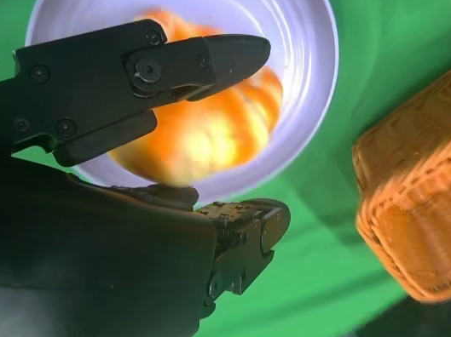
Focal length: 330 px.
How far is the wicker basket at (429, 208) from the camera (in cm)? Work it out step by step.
True span ≈ 18.6 cm
Edge pixels: (420, 91), (420, 301)
Span in pixels = 301 - 91 = 210 px
Depth = focal length * true span / span in pixels = 330 * 18.6 / 210 = 29.2 cm
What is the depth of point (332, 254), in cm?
36.5
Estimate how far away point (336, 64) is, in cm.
21.9
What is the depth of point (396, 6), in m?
0.226
